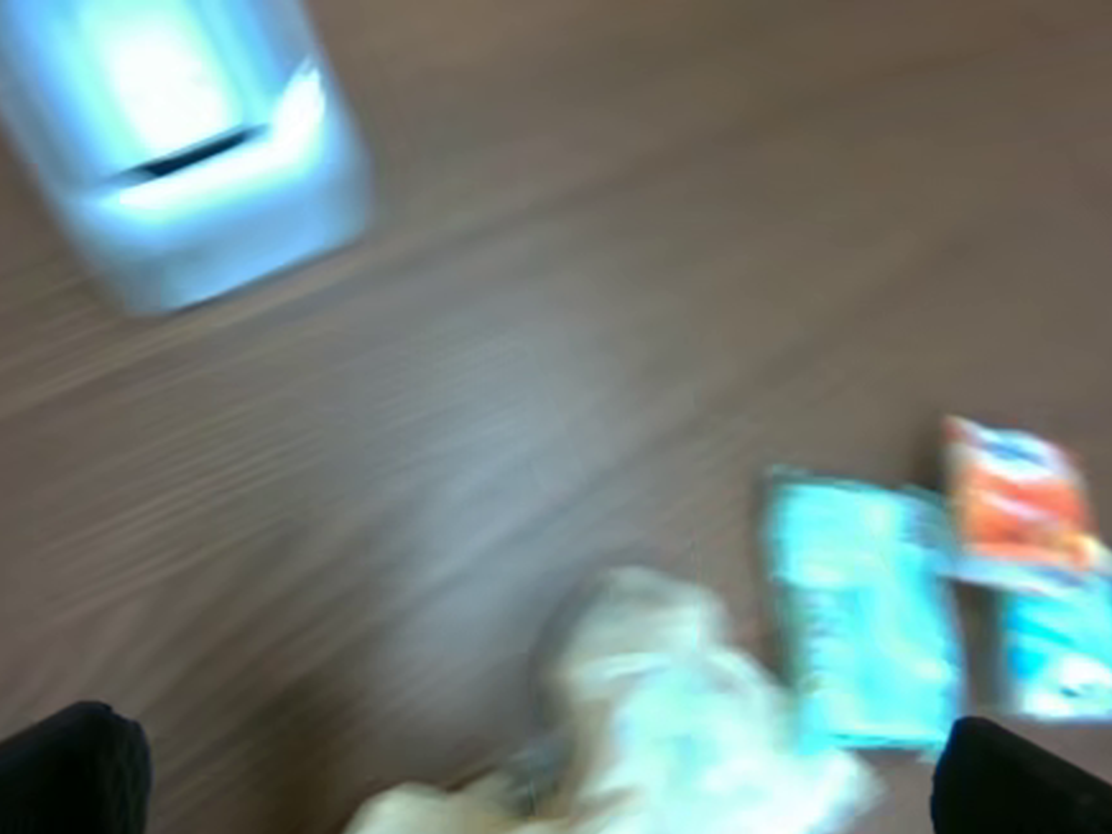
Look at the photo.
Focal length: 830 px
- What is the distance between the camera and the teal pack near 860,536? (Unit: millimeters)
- 357mm.
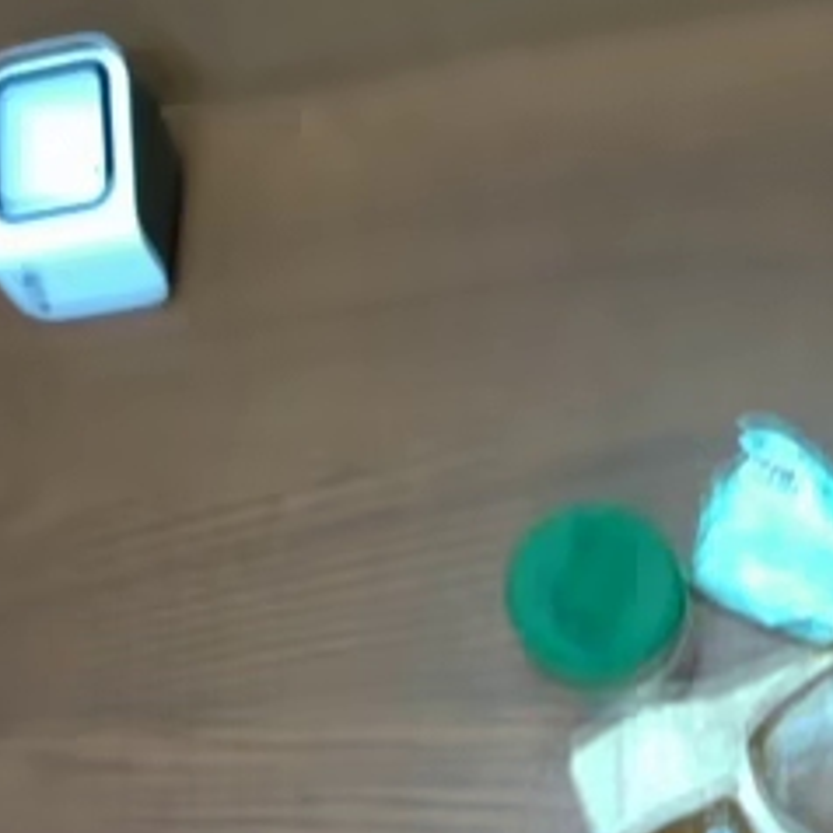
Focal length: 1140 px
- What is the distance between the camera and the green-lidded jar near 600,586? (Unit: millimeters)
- 413mm.
